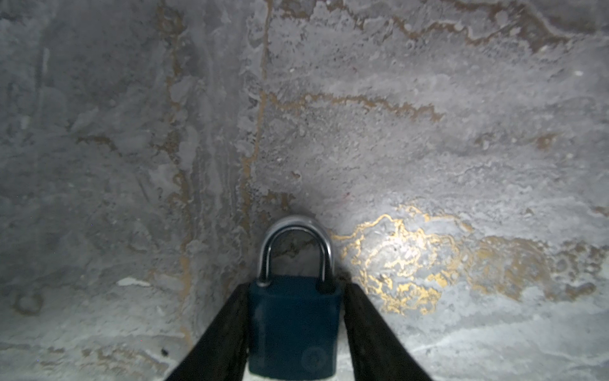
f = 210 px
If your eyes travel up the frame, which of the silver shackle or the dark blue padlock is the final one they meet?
the silver shackle

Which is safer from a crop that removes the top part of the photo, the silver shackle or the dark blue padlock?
the dark blue padlock

